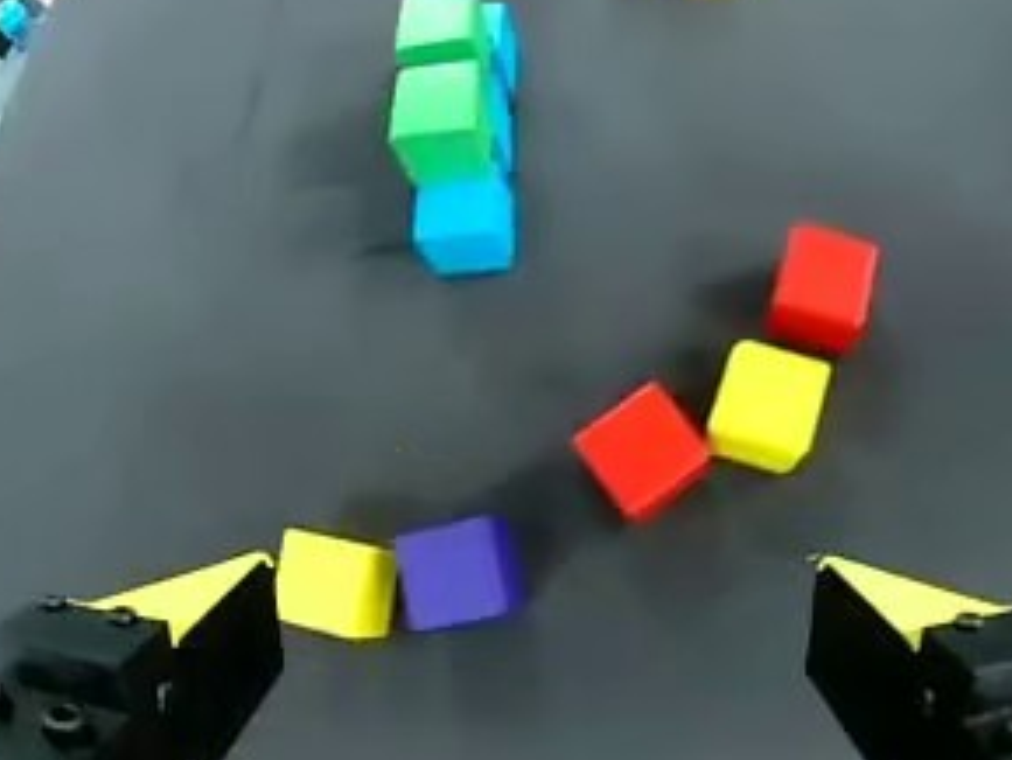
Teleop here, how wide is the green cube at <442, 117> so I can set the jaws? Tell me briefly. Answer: Best guess: 34 mm.
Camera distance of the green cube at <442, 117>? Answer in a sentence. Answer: It's about 237 mm away.
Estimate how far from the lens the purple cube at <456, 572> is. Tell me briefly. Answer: Roughly 207 mm from the viewpoint.
